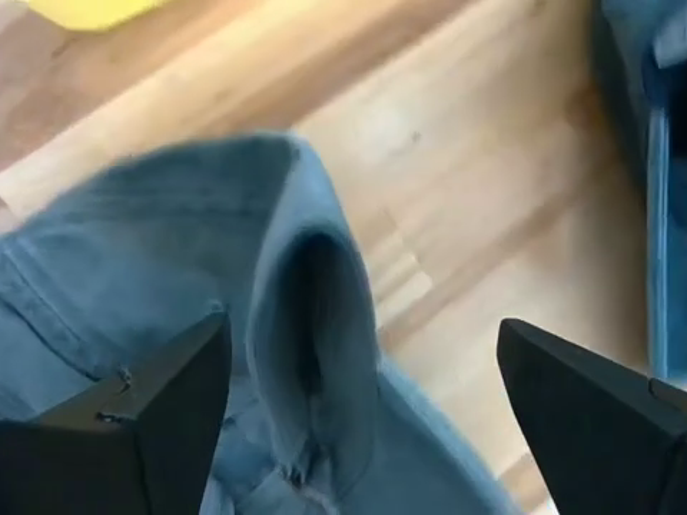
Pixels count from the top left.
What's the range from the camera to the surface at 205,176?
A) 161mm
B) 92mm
A) 161mm
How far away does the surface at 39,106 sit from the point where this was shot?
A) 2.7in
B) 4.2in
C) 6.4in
C) 6.4in
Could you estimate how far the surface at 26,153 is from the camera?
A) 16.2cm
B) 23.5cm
A) 16.2cm
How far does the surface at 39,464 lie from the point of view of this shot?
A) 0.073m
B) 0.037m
B) 0.037m
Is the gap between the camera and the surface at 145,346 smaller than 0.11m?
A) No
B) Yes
A) No
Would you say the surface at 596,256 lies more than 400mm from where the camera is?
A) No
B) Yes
A) No
